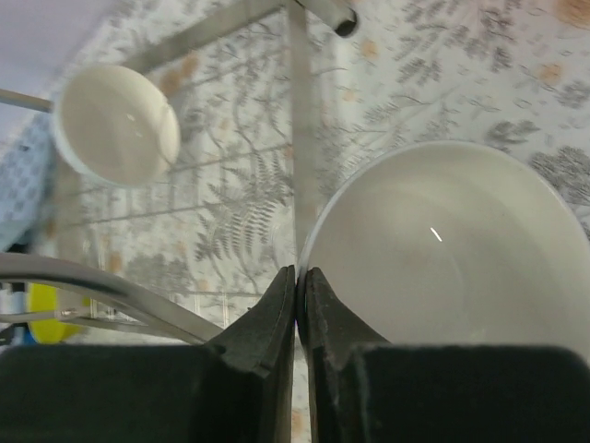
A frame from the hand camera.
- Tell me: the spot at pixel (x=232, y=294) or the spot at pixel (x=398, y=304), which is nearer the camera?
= spot at pixel (x=398, y=304)
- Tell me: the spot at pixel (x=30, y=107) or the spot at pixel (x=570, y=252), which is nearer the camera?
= spot at pixel (x=570, y=252)
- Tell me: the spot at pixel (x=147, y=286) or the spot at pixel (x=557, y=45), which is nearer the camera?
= spot at pixel (x=557, y=45)
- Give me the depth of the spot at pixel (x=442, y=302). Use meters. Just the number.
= 0.174
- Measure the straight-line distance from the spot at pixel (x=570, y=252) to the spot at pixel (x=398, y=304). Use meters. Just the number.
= 0.070
